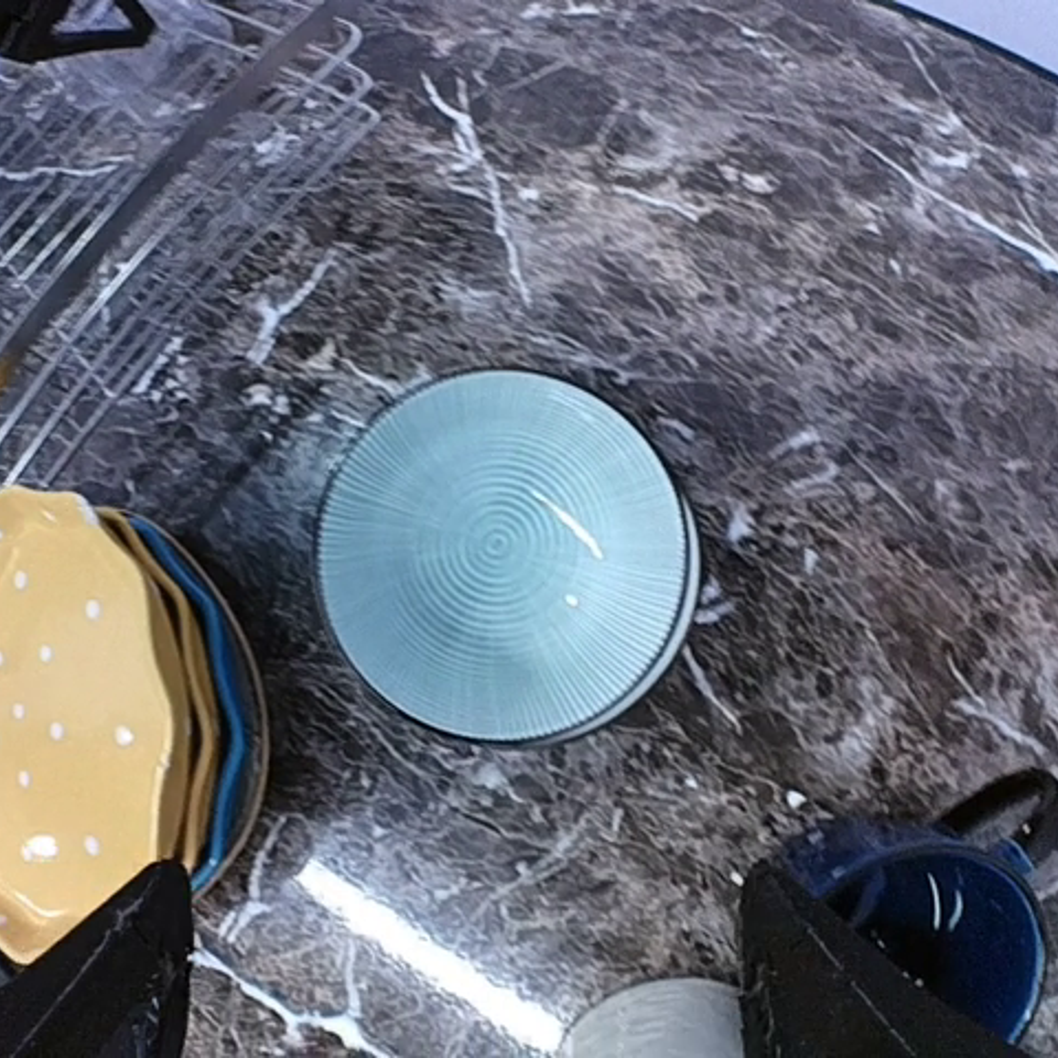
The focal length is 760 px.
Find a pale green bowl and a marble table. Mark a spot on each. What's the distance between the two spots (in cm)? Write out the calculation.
Pale green bowl: pixel (505, 552), depth ~ 24.8 cm
Marble table: pixel (836, 265), depth ~ 29.1 cm
Gap across the image ~ 19.4 cm
Depth gap = 29.1 - 24.8 = 4.3 cm
Distance = sqrt(gap across the image**2 + depth gap**2) = sqrt(19.4**2 + 4.3**2) = 19.9 cm
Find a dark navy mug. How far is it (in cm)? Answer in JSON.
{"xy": [924, 926], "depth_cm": 22.0}
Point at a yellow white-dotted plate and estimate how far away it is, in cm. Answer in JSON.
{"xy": [31, 684], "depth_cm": 27.1}
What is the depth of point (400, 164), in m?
0.359
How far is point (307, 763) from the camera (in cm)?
30.2
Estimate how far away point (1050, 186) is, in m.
0.269
